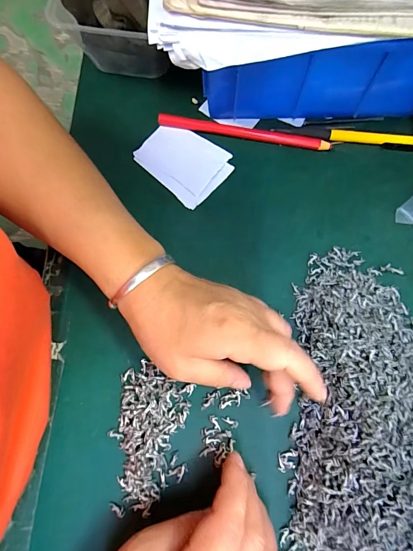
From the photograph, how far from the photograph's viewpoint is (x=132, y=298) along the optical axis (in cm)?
21.1

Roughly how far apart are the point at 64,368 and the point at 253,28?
0.922ft

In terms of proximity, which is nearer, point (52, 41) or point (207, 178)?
point (207, 178)

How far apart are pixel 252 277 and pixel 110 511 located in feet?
0.654

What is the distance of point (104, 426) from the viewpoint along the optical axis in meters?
0.246

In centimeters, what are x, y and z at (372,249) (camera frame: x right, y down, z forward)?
(14.0, -2.2, 28.0)

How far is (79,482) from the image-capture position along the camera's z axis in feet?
0.774

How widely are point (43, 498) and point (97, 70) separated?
1.224ft

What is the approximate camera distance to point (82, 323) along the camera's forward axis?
266 mm

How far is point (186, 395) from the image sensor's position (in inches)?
9.83

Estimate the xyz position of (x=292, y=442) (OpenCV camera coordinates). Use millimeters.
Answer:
(62, 121, 241)

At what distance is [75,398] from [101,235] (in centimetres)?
13.0

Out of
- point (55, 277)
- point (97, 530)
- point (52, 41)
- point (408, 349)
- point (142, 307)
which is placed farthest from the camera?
point (52, 41)

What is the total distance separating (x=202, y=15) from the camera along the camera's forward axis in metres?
0.223

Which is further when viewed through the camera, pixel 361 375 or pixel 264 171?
pixel 264 171

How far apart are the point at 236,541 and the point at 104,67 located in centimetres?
39.4

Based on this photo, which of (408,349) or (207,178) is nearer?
(408,349)

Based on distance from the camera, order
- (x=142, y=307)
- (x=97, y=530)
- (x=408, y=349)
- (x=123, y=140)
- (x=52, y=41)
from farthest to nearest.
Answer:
(x=52, y=41)
(x=123, y=140)
(x=408, y=349)
(x=97, y=530)
(x=142, y=307)

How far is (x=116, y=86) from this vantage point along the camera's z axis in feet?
1.076

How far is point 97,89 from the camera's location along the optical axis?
1.072 ft

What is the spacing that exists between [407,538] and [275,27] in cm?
34.9

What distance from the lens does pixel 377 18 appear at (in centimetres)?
21.6

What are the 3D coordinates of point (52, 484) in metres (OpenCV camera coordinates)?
(-0.110, 0.149, 0.237)
